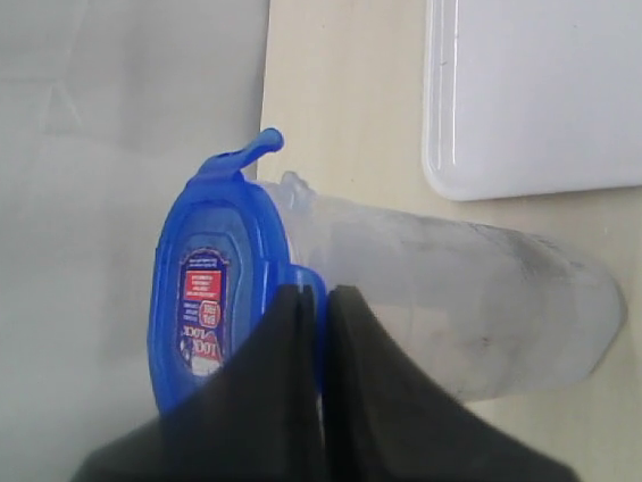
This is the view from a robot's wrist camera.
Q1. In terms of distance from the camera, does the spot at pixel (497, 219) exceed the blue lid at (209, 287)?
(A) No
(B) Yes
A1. B

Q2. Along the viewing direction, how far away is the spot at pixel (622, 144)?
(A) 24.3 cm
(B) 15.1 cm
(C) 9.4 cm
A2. A

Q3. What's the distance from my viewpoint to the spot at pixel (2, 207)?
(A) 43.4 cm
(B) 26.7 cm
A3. A

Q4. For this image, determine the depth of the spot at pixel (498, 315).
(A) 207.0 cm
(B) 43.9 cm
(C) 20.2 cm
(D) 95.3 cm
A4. C

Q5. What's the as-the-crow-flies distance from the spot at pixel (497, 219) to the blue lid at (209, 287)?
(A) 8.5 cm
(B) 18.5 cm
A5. B

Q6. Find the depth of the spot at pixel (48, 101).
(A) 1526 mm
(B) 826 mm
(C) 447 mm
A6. C

